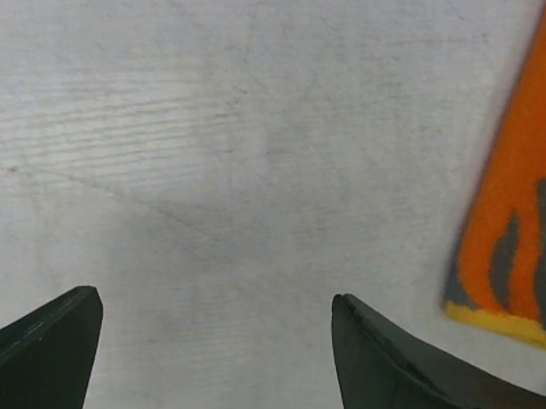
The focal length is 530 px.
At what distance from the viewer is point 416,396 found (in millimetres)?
81

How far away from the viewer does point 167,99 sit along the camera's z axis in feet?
0.83

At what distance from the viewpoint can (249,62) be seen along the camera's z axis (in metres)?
0.26

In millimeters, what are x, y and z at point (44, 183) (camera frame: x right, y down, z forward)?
(-109, -10, 244)

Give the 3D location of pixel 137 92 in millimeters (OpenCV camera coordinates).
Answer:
(-65, -53, 251)

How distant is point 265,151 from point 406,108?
0.250 ft

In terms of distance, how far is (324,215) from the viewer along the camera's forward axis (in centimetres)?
27.2

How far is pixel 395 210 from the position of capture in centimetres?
28.0

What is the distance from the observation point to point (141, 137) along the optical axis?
252 millimetres

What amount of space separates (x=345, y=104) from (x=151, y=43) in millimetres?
100

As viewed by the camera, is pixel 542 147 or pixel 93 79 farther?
pixel 542 147

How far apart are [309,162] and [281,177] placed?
1.6 centimetres

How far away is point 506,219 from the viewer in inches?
11.03

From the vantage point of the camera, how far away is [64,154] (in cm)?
24.5

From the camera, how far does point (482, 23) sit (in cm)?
28.4

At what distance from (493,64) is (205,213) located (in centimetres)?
16.8

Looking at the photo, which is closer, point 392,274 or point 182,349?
point 182,349

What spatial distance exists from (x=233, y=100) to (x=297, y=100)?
0.105 feet

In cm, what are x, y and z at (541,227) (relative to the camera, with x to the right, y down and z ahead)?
(13.9, 1.3, 28.4)

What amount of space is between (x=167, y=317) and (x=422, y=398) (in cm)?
19.7

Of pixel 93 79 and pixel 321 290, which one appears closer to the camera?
pixel 93 79
